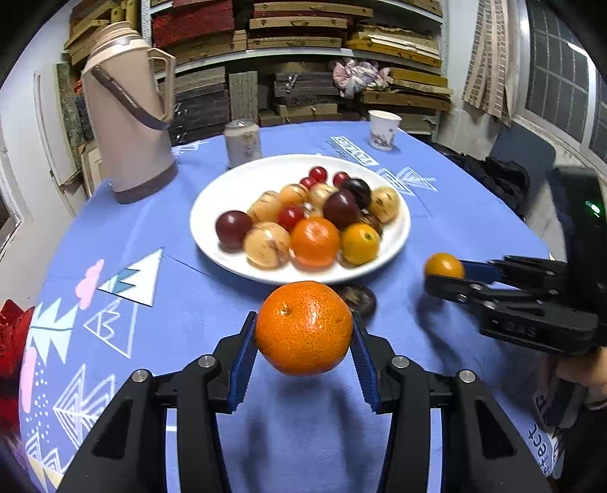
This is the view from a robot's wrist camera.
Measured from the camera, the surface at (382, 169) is 397 millimeters away.
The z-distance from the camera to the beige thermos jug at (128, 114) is 251 millimeters.
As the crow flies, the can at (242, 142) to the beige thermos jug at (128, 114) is 221 millimeters.
